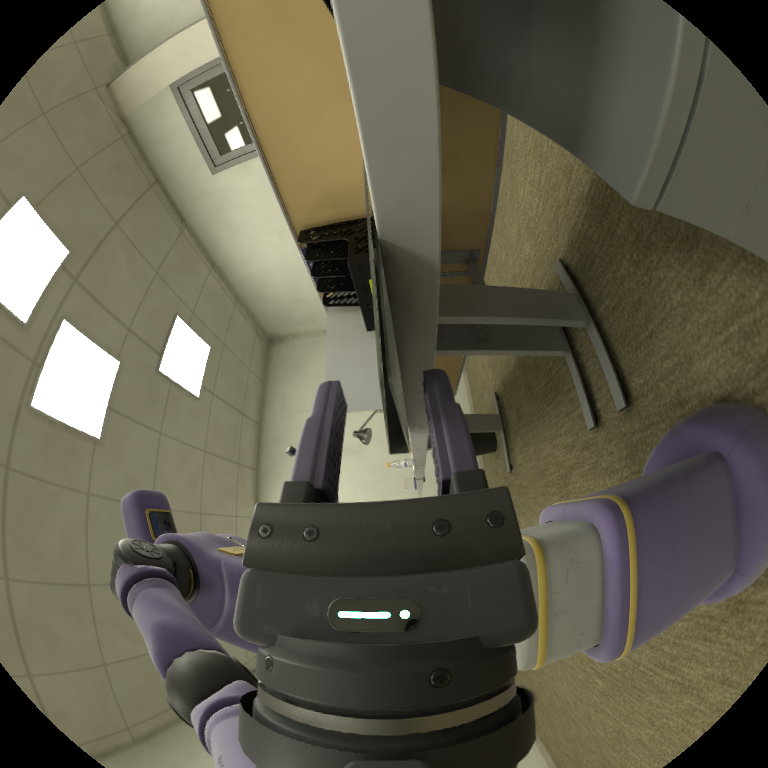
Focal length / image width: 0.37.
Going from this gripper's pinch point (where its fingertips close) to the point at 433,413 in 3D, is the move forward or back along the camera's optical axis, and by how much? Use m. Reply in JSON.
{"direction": "back", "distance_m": 0.028}

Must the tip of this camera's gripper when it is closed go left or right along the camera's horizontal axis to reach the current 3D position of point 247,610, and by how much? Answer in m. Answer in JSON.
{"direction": "left", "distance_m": 0.031}

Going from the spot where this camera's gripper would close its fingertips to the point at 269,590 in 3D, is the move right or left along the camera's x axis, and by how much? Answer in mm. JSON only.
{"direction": "left", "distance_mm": 26}

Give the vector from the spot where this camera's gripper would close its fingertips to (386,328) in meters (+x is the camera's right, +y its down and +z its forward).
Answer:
(0.001, -0.020, -0.042)

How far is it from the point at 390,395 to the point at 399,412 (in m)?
0.215

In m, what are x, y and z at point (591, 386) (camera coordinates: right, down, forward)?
(0.831, 0.010, 0.936)

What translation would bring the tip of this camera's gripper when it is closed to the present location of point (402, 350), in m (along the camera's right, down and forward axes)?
(0.012, -0.023, 0.045)

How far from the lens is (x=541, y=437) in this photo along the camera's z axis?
1456mm

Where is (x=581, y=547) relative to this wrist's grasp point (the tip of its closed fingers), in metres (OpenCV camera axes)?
(0.246, 0.201, 0.124)

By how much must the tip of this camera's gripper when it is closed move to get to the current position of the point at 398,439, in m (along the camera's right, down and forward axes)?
(0.017, 0.061, 0.190)

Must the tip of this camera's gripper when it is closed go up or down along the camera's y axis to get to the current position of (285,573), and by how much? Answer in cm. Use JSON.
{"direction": "down", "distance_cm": 4.3}

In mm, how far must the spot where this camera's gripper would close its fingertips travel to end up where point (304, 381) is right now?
3678

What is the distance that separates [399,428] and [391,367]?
0.791ft

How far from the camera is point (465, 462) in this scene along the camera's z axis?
8.3 centimetres

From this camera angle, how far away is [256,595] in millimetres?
49

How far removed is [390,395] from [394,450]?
0.213 feet

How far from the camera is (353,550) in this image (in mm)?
58

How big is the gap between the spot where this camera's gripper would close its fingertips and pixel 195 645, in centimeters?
28.2

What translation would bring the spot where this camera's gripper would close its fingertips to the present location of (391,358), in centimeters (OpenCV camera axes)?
(0.3, -1.1, -3.2)

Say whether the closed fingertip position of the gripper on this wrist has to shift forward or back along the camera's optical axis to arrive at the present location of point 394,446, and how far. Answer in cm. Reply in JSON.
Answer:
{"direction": "forward", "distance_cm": 18.7}
